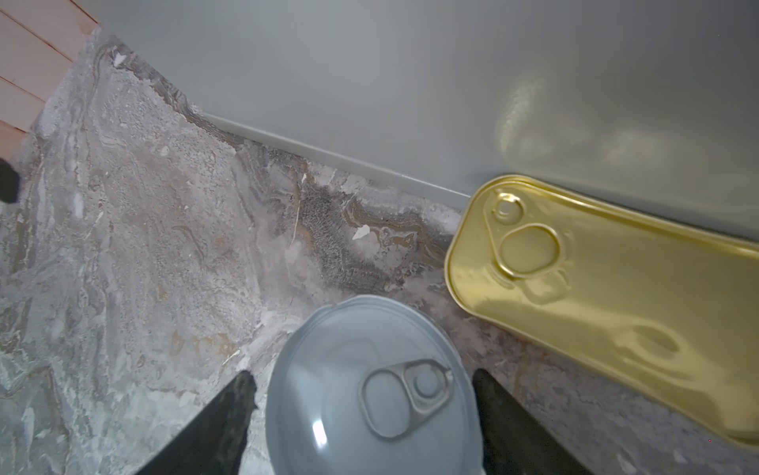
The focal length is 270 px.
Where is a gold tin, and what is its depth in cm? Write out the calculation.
Position in the image: (631, 291)
Edges: (592, 369), (665, 220)
Size in the image = √((665 - 592)² + (369 - 220)²) = 166 px
Physical size ≈ 5.3 cm
Depth = focal length · physical size / size in the image = 270 · 5.3 / 166 = 8.6 cm
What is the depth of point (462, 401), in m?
0.078
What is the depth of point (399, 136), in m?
0.119
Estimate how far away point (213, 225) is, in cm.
21.2
